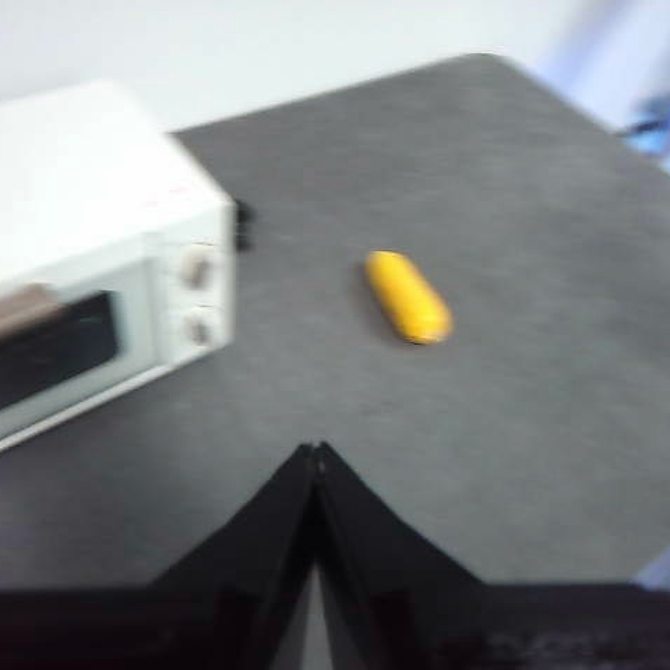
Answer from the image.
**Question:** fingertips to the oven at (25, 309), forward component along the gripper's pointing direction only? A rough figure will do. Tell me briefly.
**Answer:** Looks like 0.29 m.

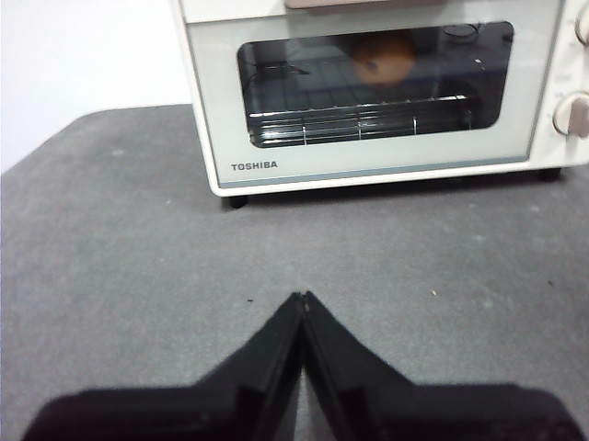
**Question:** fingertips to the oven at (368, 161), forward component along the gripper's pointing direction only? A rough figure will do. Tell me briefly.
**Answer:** Looks like 0.28 m.

